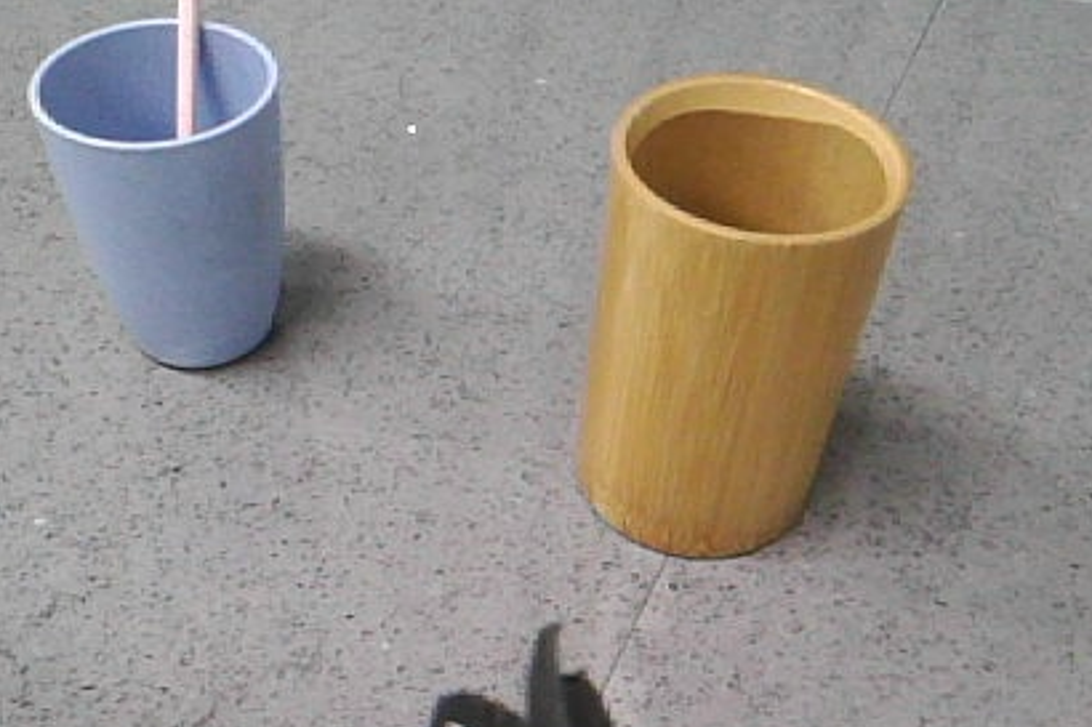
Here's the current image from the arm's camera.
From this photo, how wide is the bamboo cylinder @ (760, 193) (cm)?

7.4 centimeters

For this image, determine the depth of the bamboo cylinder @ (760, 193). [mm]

408 millimeters

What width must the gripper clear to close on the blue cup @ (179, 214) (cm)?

6.9 centimeters

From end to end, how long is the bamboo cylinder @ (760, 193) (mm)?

148 millimeters

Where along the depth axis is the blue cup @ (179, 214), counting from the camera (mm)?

420 millimeters

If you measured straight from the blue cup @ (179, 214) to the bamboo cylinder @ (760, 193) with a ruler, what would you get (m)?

0.184 meters

